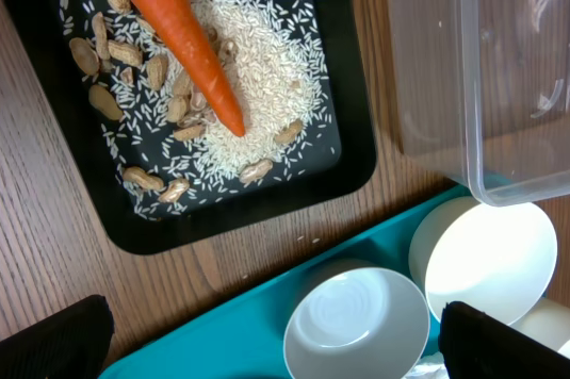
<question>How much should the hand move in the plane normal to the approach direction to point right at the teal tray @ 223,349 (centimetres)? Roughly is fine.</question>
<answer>5 centimetres to the left / 18 centimetres down</answer>
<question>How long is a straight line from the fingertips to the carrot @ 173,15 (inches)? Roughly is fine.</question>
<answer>7 inches</answer>
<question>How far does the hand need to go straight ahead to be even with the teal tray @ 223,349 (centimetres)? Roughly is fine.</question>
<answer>14 centimetres</answer>
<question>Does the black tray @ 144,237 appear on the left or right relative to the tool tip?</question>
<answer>left</answer>
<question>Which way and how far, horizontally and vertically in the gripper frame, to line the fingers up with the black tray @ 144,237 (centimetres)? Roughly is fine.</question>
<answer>9 centimetres to the left / 6 centimetres down</answer>
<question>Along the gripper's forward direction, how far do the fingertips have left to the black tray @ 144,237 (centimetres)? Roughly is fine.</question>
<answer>13 centimetres</answer>
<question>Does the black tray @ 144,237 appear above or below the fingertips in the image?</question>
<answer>above</answer>
